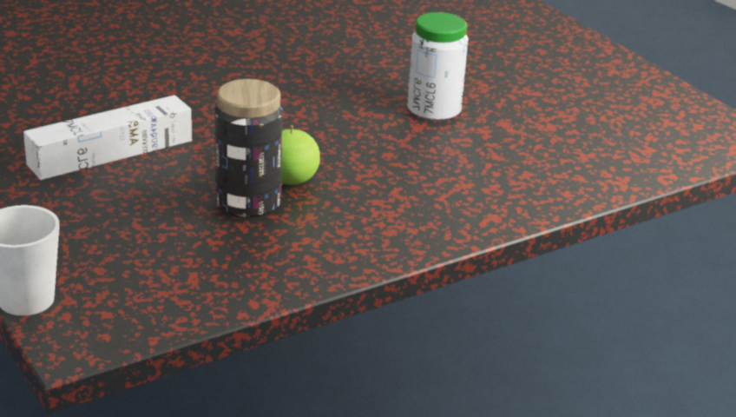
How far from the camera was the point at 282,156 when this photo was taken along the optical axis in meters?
1.428

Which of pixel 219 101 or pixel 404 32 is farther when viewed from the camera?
pixel 404 32

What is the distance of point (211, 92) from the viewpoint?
1.651m

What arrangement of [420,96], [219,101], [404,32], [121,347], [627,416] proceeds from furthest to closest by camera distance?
[627,416], [404,32], [420,96], [219,101], [121,347]

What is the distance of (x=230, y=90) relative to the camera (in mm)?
1358

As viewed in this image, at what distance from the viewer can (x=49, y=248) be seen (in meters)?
1.205

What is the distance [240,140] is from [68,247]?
205 mm

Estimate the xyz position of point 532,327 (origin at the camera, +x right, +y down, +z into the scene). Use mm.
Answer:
(298, 215, 2400)

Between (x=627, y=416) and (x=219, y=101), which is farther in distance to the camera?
(x=627, y=416)

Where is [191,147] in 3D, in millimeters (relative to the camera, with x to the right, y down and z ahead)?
(-204, -71, 1527)

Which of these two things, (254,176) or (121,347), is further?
(254,176)

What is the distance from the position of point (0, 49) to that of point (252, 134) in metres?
0.543

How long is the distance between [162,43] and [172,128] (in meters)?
0.291

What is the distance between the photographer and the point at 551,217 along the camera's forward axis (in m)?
1.431

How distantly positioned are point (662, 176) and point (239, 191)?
494 mm

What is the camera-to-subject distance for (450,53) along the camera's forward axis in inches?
61.54

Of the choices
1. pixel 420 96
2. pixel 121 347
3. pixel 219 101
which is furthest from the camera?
pixel 420 96

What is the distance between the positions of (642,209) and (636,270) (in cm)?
112.8

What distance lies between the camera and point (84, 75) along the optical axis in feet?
5.497

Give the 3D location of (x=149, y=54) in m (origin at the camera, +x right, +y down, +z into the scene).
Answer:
(-0.287, -0.202, 1.738)

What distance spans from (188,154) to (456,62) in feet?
1.097

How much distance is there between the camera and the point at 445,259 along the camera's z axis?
1.350m

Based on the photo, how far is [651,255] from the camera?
103.38 inches
